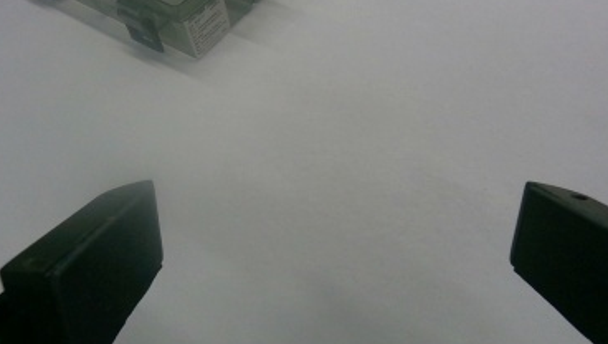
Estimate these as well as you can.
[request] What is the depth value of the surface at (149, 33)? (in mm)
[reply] 225 mm
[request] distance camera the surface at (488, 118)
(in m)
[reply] 0.209 m
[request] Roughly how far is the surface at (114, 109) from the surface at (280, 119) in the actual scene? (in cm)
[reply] 10.4 cm
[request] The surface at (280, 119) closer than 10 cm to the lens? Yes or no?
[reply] No
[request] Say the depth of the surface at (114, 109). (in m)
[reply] 0.222 m
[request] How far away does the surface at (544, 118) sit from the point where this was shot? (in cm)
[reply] 20.7 cm
